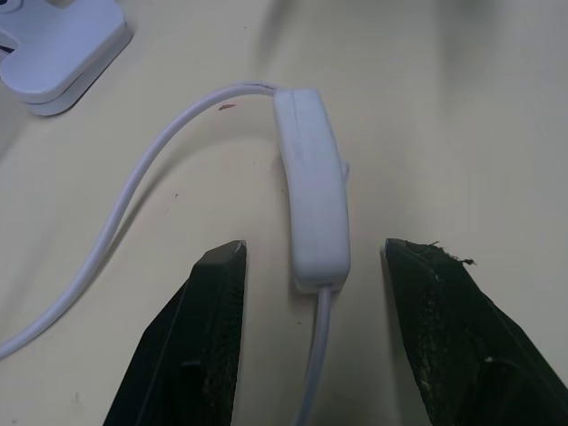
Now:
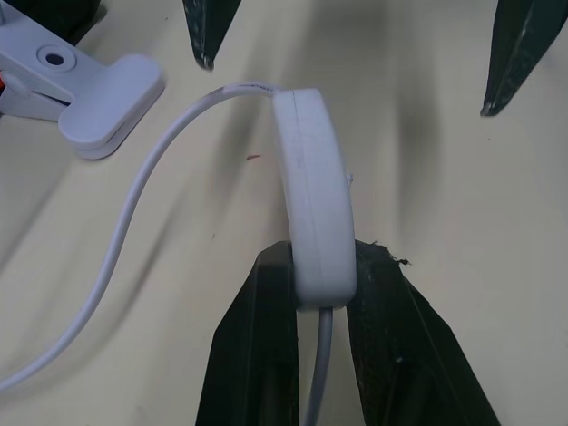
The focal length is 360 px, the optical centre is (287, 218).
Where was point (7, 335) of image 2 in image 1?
out of view
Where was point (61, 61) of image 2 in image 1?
[4, 1]
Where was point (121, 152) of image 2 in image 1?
[80, 107]
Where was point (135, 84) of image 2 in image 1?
[95, 29]
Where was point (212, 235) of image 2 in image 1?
[178, 193]
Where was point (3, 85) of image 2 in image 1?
out of view
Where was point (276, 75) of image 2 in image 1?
[258, 14]
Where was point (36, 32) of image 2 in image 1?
out of view
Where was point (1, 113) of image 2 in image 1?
out of view
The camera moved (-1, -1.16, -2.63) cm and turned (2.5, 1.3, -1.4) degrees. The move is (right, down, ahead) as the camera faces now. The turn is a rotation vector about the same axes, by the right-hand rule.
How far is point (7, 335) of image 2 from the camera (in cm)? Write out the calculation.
Same point in image 1: out of view, so can't triangulate
Estimated depth ≈ 14.2 cm
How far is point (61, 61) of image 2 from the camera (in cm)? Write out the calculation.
Same point in image 1: (4, 1)
Lens distortion: small
With the camera's turn undone = (4, 1) rotated by (-2.5, -1.3, 1.4) degrees = (3, 11)
Shift in x = 3 - 61 = -58 px
Pixels from centre = 3 - 287 = -284 px
Depth = (focal length · move right - pixels from centre · move ahead) / shift = (360 · (-1) - (-284) · (-2.63)) / (-58) = (-360 - 746.92) / (-58) = -1106.92 / (-58) = 19.1 cm
